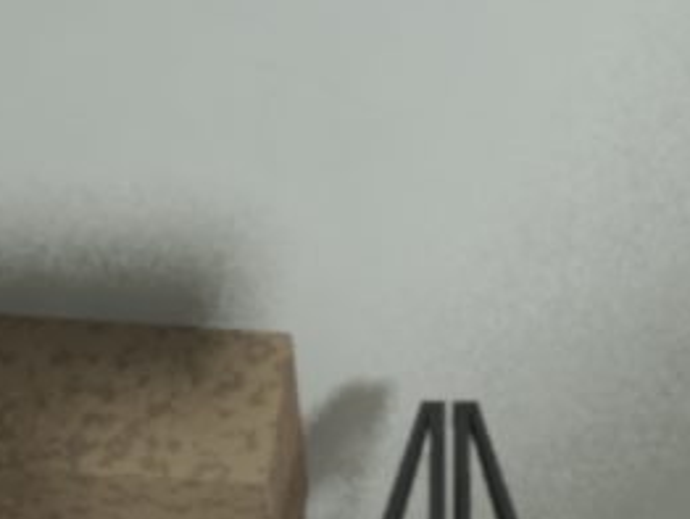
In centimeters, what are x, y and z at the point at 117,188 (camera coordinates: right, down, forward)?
(-3.9, -1.2, 14.6)

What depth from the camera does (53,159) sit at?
0.465 ft

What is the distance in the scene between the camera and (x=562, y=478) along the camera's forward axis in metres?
0.22

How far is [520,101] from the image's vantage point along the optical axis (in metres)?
0.12

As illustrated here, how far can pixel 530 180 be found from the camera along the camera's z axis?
0.437 ft

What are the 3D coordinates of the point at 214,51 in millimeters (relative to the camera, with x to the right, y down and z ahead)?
(-19, -31, 121)

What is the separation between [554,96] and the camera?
4.72 inches

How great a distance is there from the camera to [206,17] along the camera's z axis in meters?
0.12

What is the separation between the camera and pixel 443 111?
12.5cm

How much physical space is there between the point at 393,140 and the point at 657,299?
0.214 feet

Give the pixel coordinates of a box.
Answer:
(32, 457)

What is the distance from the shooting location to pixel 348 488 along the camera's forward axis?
231mm
